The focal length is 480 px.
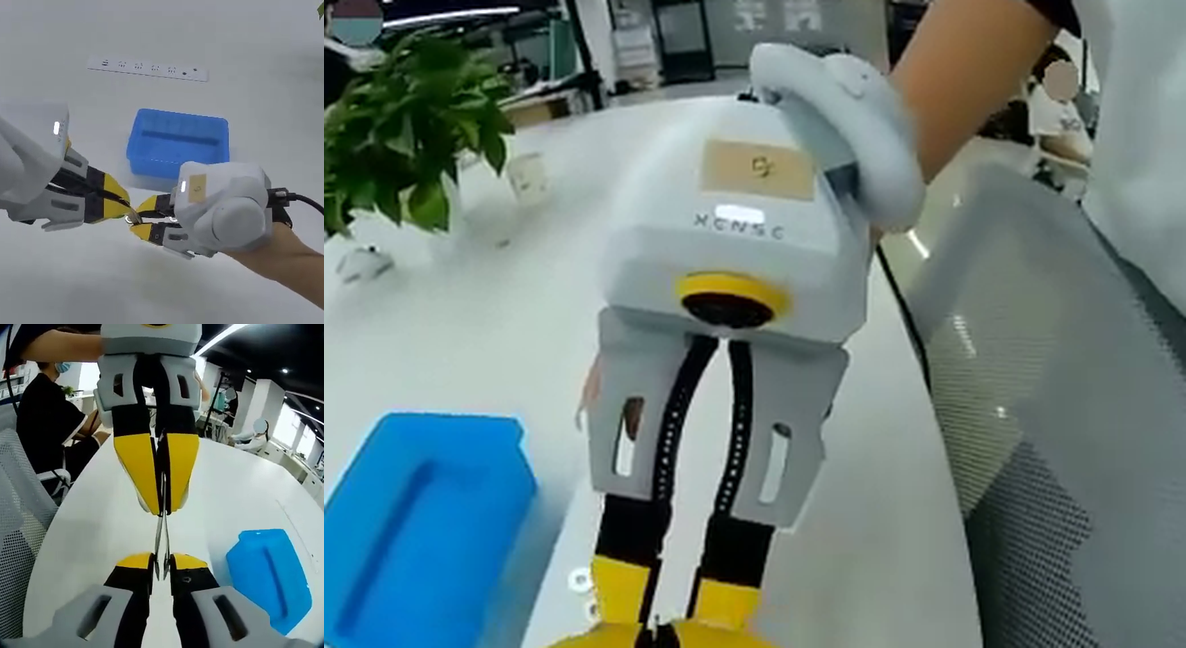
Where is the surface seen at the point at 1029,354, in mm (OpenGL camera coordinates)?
(196, -13, -300)

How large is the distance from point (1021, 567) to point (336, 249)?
1261 mm

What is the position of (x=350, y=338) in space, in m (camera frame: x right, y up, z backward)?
(-0.496, 0.003, -0.442)

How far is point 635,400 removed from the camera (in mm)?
154

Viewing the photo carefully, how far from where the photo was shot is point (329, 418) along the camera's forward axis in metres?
0.323

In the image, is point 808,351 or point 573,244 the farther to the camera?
point 573,244

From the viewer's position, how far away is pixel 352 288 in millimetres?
566

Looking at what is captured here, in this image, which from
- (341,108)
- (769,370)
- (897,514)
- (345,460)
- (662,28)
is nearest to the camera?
(769,370)

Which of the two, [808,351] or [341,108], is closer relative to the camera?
[808,351]

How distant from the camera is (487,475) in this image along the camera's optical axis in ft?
0.895

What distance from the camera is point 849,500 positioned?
0.877 ft

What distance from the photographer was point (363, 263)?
0.574 metres

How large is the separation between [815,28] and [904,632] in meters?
6.419

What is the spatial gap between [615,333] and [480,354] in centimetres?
31.8

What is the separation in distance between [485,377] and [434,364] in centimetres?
7.5

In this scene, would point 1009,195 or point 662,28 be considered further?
point 662,28

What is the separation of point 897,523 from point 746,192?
22.3 centimetres

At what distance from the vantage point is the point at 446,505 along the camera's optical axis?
0.251 m

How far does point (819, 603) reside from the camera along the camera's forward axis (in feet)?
0.703

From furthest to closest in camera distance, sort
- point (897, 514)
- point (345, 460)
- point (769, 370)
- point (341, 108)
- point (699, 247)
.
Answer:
1. point (341, 108)
2. point (345, 460)
3. point (897, 514)
4. point (769, 370)
5. point (699, 247)

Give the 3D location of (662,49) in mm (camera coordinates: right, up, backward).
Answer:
(-986, 3671, -5526)

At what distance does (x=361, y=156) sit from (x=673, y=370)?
1.833 ft

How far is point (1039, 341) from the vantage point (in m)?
0.295
